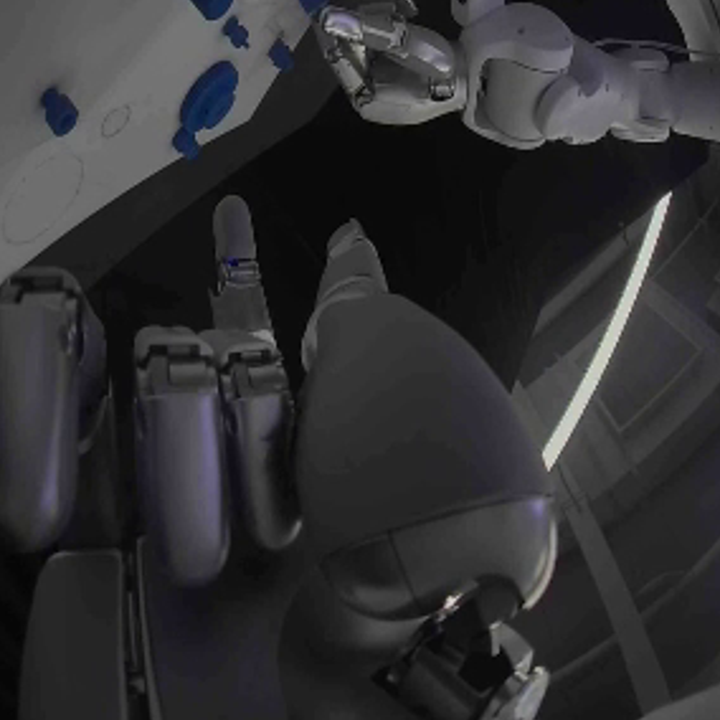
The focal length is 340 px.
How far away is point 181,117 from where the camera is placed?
0.720 feet

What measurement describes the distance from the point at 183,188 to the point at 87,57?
0.314m

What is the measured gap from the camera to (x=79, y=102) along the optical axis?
0.103 m

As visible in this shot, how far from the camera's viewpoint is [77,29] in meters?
0.072

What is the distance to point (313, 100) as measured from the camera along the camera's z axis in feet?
1.999

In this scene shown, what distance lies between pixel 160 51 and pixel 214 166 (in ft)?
0.963

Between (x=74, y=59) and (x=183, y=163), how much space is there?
255 mm

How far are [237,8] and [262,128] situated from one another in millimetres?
322

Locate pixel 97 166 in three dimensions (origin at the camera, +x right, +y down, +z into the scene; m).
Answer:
(-0.178, -0.102, 0.170)

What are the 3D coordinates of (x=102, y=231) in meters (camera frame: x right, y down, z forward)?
(-0.244, -0.092, 0.252)

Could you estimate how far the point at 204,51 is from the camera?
182 mm

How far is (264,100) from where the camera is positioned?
0.382m

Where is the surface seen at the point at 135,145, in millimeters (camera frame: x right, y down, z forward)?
(-168, -126, 196)

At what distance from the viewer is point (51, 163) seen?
0.410ft

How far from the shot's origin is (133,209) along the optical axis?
27.9cm

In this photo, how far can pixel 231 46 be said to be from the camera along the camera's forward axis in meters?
0.209
